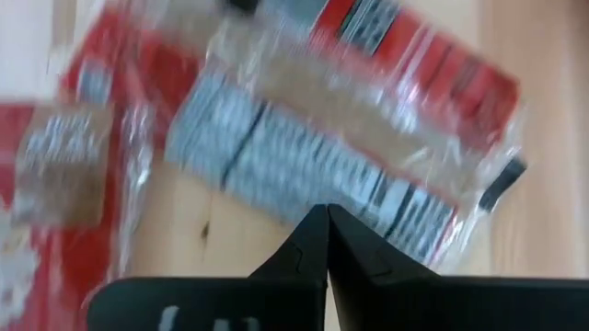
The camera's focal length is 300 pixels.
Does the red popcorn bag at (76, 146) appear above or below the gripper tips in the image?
above
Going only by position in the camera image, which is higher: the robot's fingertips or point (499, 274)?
the robot's fingertips
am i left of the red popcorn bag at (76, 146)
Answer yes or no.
no
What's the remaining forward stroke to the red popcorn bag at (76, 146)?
2.2 cm
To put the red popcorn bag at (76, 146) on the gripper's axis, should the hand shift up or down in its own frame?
up
